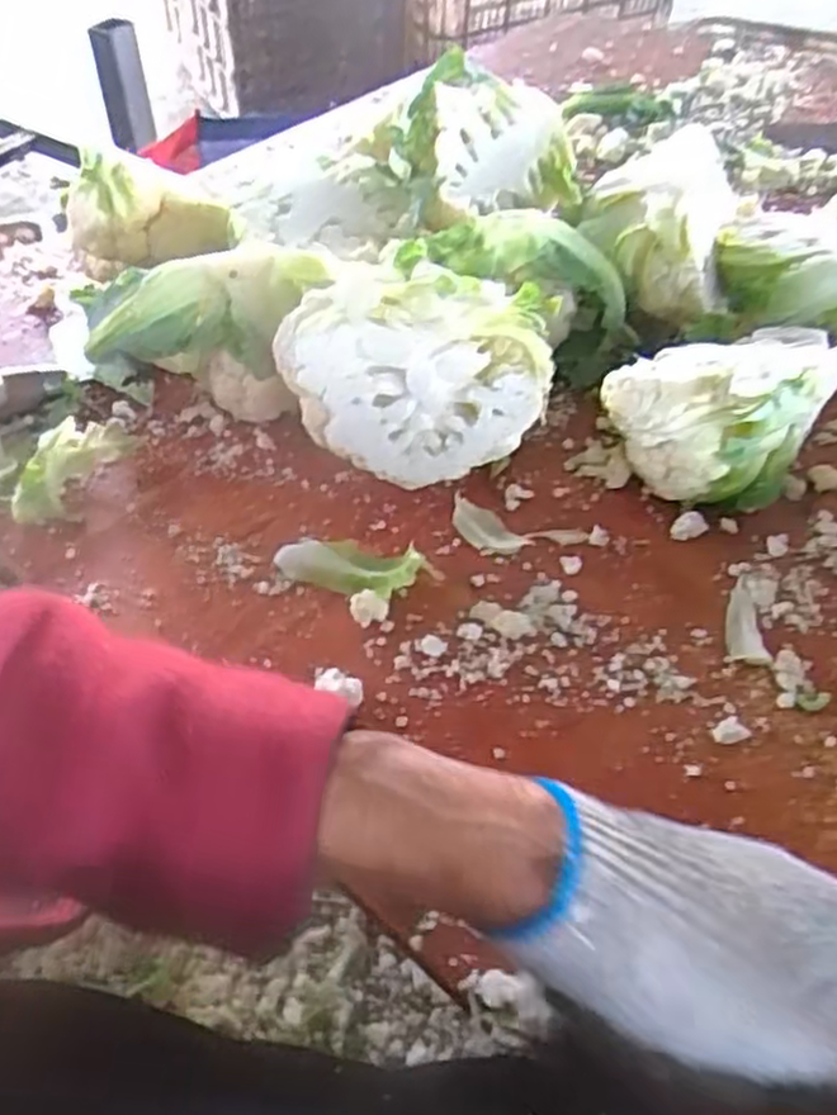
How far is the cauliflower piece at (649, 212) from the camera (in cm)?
52.1
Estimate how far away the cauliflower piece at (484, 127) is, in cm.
56.0
